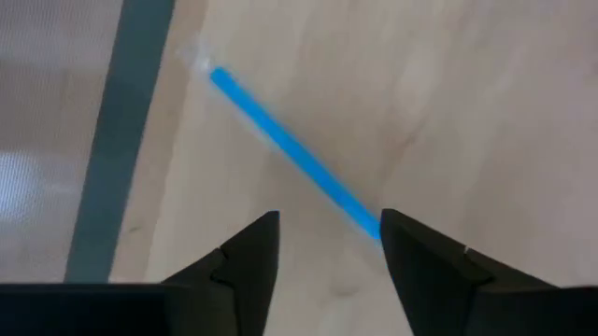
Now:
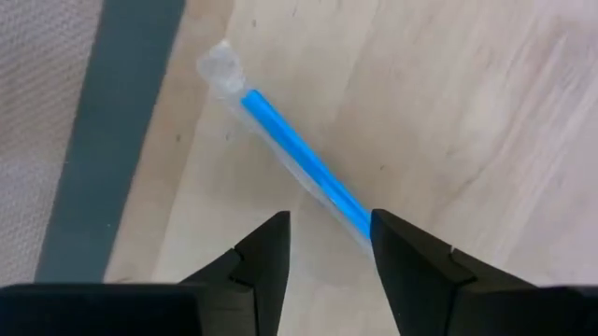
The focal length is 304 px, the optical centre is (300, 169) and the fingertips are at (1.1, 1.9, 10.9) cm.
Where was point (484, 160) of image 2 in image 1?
[422, 118]
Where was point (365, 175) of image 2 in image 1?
[317, 134]
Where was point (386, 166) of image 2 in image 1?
[334, 128]
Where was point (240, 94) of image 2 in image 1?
[208, 71]
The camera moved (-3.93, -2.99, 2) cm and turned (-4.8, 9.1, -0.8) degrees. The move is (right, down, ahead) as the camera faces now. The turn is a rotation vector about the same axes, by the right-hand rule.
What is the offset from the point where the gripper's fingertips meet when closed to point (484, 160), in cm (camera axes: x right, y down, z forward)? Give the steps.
Same point in image 1: (422, 118)
Lens distortion: small
Without the rotation = (422, 118) rotated by (4.8, -9.1, 0.8) degrees = (371, 96)
Shift in x = 371 - 484 = -113 px
Pixels from centre = 371 - 300 = 71 px
Depth = (focal length * move right - pixels from centre * move ahead) / shift = (304 * (-3.93) - 71 * 2) / (-113) = (-1194.72 - 142) / (-113) = -1336.72 / (-113) = 11.8 cm
Right of the camera = (x - centre x) * depth / focal length = (484 - 300) * 11.8 / 304 = 7.1 cm
Down from the camera = (y - centre y) * depth / focal length = (160 - 169) * 11.8 / 304 = -0.3 cm
From the fingertips = (right, down, depth) - fingertips = (7.1, -0.3, 11.8) - (1.1, 1.9, 10.9) = (6.0, -2.2, 0.9) cm
If I closed now, would that point be between the fingertips? no
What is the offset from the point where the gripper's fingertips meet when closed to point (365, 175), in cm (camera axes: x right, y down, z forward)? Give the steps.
Same point in image 1: (317, 134)
Lens distortion: small
Without the rotation = (317, 134) rotated by (4.8, -9.1, 0.8) degrees = (269, 108)
Shift in x = 269 - 365 = -96 px
Pixels from centre = 269 - 300 = -31 px
Depth = (focal length * move right - pixels from centre * move ahead) / shift = (304 * (-3.93) - (-31) * 2) / (-96) = (-1194.72 - (-62)) / (-96) = -1132.72 / (-96) = 11.8 cm
Right of the camera = (x - centre x) * depth / focal length = (365 - 300) * 11.8 / 304 = 2.5 cm
Down from the camera = (y - centre y) * depth / focal length = (175 - 169) * 11.8 / 304 = 0.2 cm
From the fingertips = (right, down, depth) - fingertips = (2.5, 0.2, 11.8) - (1.1, 1.9, 10.9) = (1.4, -1.7, 0.9) cm
If I closed now, would that point be between the fingertips? maybe
